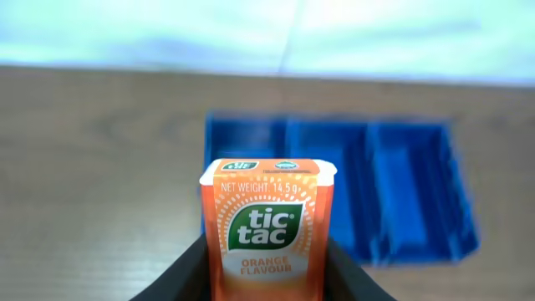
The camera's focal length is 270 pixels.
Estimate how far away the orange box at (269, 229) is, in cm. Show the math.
Real size: about 3.4 cm
Opposite edges: (206, 229), (328, 229)
Size in the image = 328 - 206 = 122 px
Distance = focal length * real size / size in the image = 270 * 3.4 / 122 = 7.5 cm
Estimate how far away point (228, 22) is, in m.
0.307
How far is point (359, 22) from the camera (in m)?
0.320
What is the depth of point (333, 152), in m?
0.370
